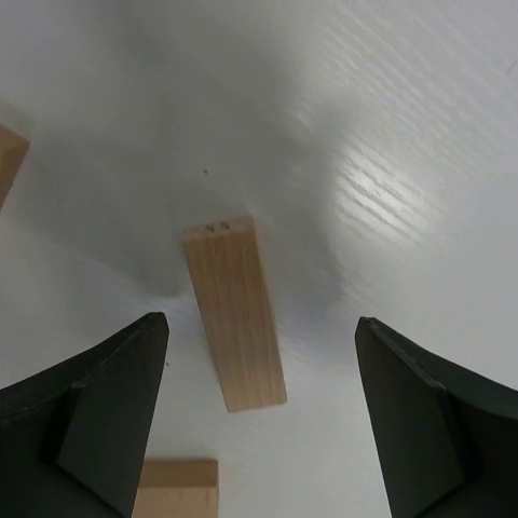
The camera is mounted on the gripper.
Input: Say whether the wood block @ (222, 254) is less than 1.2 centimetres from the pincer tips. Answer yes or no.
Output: No.
